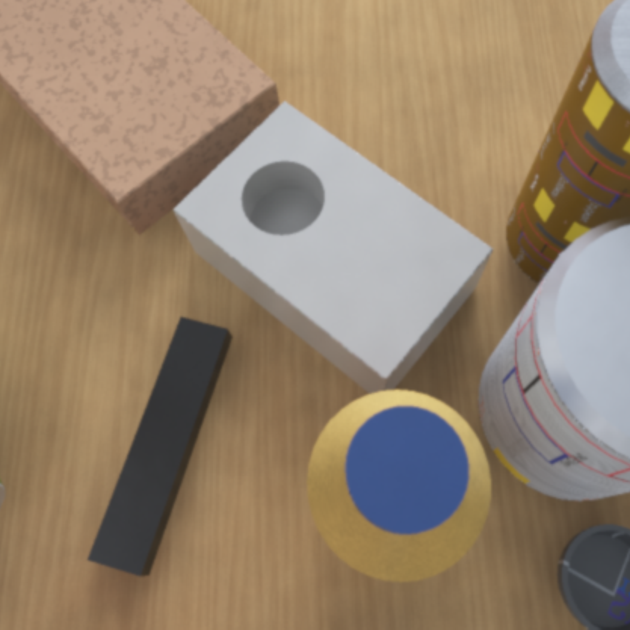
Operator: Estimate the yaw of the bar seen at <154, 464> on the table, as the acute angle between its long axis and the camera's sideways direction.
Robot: approx. 74°
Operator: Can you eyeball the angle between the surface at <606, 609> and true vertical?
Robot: approx. 90°
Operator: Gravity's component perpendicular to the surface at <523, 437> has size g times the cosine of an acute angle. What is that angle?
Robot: approx. 90°
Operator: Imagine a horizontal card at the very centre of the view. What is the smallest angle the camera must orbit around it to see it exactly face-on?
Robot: approx. 19°
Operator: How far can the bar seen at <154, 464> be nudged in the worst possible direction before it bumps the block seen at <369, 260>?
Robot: approx. 1.9 centimetres
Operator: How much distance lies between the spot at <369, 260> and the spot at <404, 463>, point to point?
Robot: approx. 11.3 centimetres
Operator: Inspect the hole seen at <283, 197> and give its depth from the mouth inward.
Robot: approx. 2.3 centimetres
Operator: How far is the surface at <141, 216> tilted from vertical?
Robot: approx. 0°
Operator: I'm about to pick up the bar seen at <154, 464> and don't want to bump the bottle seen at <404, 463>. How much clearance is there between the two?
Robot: approx. 5.5 centimetres
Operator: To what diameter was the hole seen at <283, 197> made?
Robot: approx. 3.4 centimetres
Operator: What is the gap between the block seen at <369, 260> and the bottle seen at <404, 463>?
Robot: approx. 1.2 centimetres
